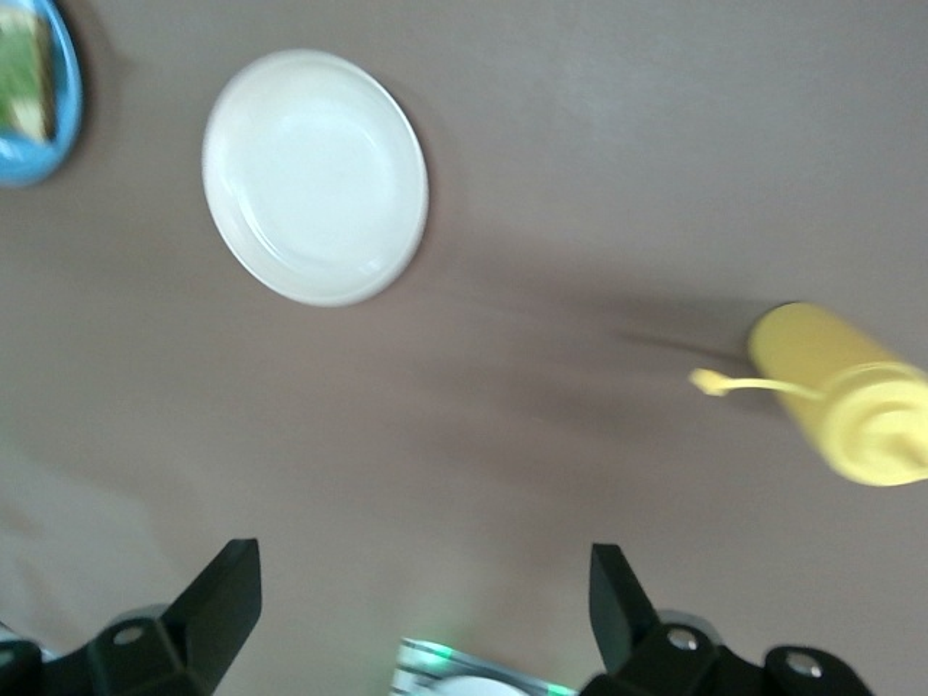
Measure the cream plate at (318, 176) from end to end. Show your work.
True size: about 20.6 cm
Opposite edges: (242, 69), (386, 285)
Apparent size = sqrt((386 - 242)^2 + (285 - 69)^2) = 260 px
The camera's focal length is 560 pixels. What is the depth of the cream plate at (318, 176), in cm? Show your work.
Depth = focal length * true size / apparent size = 560 * 20.6 / 260 = 44.4 cm
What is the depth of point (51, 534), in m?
0.72
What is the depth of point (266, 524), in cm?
62.9
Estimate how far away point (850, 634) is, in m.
0.51
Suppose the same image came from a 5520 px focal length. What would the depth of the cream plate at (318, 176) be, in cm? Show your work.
Depth = focal length * true size / apparent size = 5520 * 20.6 / 260 = 437.4 cm
